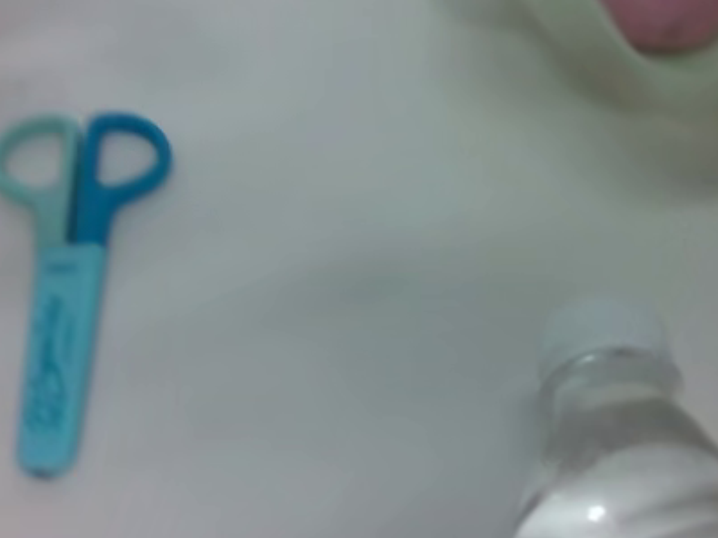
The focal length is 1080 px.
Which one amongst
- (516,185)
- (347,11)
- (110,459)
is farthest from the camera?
(347,11)

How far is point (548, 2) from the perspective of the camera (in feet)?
1.067

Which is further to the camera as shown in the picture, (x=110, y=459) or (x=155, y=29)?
(x=155, y=29)

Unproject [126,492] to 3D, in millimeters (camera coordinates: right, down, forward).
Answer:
(-56, 54, 273)

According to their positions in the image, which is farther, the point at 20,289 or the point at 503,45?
the point at 503,45

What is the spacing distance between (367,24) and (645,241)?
13.1cm

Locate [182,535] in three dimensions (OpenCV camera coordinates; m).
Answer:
(-0.042, 0.063, 0.266)

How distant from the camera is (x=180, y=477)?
10.83 inches

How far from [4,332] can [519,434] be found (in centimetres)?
14.1

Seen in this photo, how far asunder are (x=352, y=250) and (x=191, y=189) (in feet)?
0.181

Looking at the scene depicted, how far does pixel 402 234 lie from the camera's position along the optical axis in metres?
0.322

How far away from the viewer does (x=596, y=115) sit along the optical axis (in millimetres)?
352

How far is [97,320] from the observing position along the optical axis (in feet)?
0.998

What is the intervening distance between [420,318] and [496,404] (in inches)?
1.34

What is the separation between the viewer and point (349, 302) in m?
0.307

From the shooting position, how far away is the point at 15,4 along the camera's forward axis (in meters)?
0.393

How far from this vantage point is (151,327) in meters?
0.304

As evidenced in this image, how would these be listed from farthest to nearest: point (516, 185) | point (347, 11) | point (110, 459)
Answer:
point (347, 11), point (516, 185), point (110, 459)

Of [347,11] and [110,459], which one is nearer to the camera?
[110,459]

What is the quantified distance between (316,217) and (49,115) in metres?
0.096

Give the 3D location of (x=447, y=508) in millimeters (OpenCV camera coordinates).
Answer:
(22, 58, 267)

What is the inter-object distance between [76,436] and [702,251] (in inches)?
7.12

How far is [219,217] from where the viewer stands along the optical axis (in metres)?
0.328
